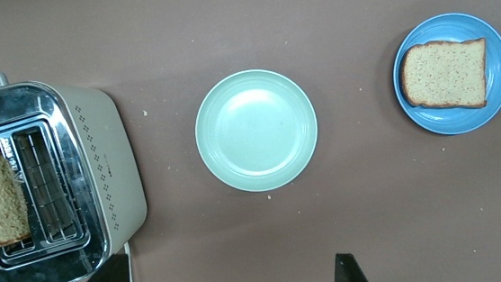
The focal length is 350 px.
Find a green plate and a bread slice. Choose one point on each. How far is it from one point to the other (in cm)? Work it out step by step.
Green plate: at (255, 129), depth ≈ 58.7 cm
Bread slice: at (442, 71), depth ≈ 57.0 cm
Offset in the image plane ≈ 32.1 cm
Depth offset = 58.7 - 57.0 = 1.7 cm
Distance = √(offset in the image plane² + depth offset²) = √(32.1² + 1.7²) = 32.1 cm
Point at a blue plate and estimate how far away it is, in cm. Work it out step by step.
Position in the image: (453, 26)
Opposite edges: (452, 13), (452, 133)
Apparent size = 133 - 13 = 120 px
Physical size ≈ 19.9 cm
Depth = focal length · physical size / apparent size = 350 · 19.9 / 120 = 58.0 cm
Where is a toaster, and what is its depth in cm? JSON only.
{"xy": [61, 139], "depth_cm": 40.7}
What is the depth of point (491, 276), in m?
0.617
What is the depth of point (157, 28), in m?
0.581
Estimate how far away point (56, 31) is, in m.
0.579
